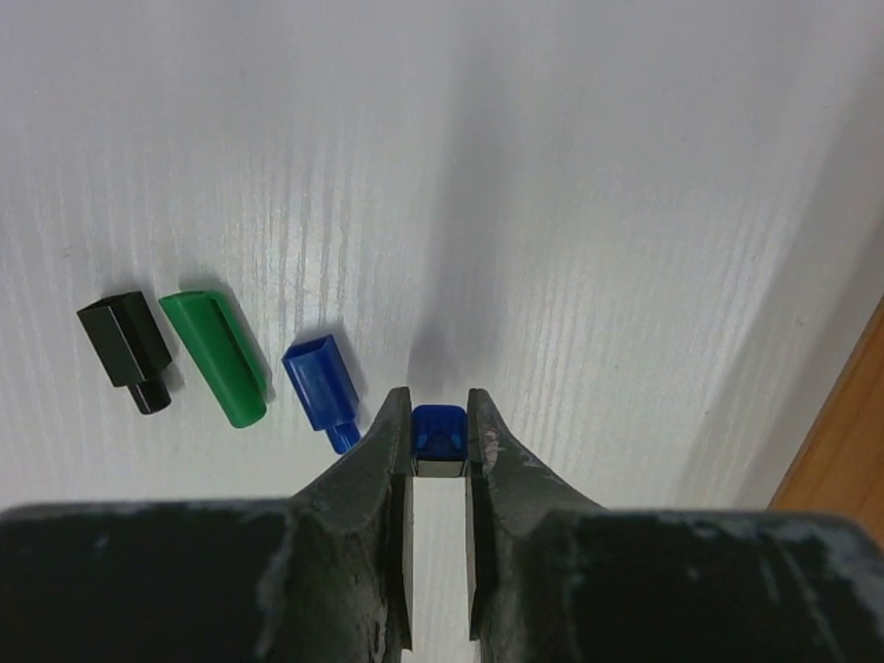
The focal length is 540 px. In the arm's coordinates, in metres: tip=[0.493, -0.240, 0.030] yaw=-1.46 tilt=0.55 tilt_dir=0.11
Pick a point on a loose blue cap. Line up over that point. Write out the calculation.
Loose blue cap: at (321, 386)
Going straight down, the gripper lands at: (441, 400)
Offset right in the image: about -0.034 m
Offset up in the image: about 0.004 m
Image right, in the arm's axes = (cos(yaw), sin(yaw)) = (cos(-1.46), sin(-1.46)) = (0.111, -0.994)
Image up, in the arm's axes = (-sin(yaw), cos(yaw)) = (0.994, 0.111)
Move = offset right * image right + offset up * image up = -0.034 * (0.111, -0.994) + 0.004 * (0.994, 0.111) = (0.000, 0.034) m
Goal = tip + move = (0.493, -0.240) + (0.000, 0.034) = (0.493, -0.206) m
Length of the move = sqrt(0.000^2 + 0.034^2) = 0.034 m
Lined up already (within 0.02 m)? 0.034 >= 0.02, so no
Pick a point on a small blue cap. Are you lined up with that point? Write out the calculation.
Small blue cap: at (438, 437)
Going straight down, the gripper lands at: (441, 400)
Offset right in the image: about -0.001 m
Offset up in the image: about 0.004 m
Image right, in the arm's axes = (cos(yaw), sin(yaw)) = (cos(-1.46), sin(-1.46)) = (0.111, -0.994)
Image up, in the arm's axes = (-sin(yaw), cos(yaw)) = (0.994, 0.111)
Move = offset right * image right + offset up * image up = -0.001 * (0.111, -0.994) + 0.004 * (0.994, 0.111) = (0.004, 0.001) m
Goal = tip + move = (0.493, -0.240) + (0.004, 0.001) = (0.497, -0.239) m
Length of the move = sqrt(0.004^2 + 0.001^2) = 0.004 m
Lined up (within 0.02 m)? 0.004 < 0.02, so yes
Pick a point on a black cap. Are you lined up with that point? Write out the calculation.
Black cap: at (122, 347)
Going straight down, the gripper lands at: (441, 400)
Offset right in the image: about -0.086 m
Offset up in the image: about 0.016 m
Image right, in the arm's axes = (cos(yaw), sin(yaw)) = (cos(-1.46), sin(-1.46)) = (0.111, -0.994)
Image up, in the arm's axes = (-sin(yaw), cos(yaw)) = (0.994, 0.111)
Move = offset right * image right + offset up * image up = -0.086 * (0.111, -0.994) + 0.016 * (0.994, 0.111) = (0.006, 0.087) m
Goal = tip + move = (0.493, -0.240) + (0.006, 0.087) = (0.499, -0.153) m
Length of the move = sqrt(0.006^2 + 0.087^2) = 0.087 m
Lined up (within 0.02 m)? 0.087 >= 0.02, so no
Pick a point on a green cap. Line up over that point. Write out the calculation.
Green cap: at (214, 357)
Going straight down, the gripper lands at: (441, 400)
Offset right in the image: about -0.062 m
Offset up in the image: about 0.013 m
Image right, in the arm's axes = (cos(yaw), sin(yaw)) = (cos(-1.46), sin(-1.46)) = (0.111, -0.994)
Image up, in the arm's axes = (-sin(yaw), cos(yaw)) = (0.994, 0.111)
Move = offset right * image right + offset up * image up = -0.062 * (0.111, -0.994) + 0.013 * (0.994, 0.111) = (0.006, 0.063) m
Goal = tip + move = (0.493, -0.240) + (0.006, 0.063) = (0.499, -0.177) m
Length of the move = sqrt(0.006^2 + 0.063^2) = 0.063 m
Lined up already (within 0.02 m)? 0.063 >= 0.02, so no
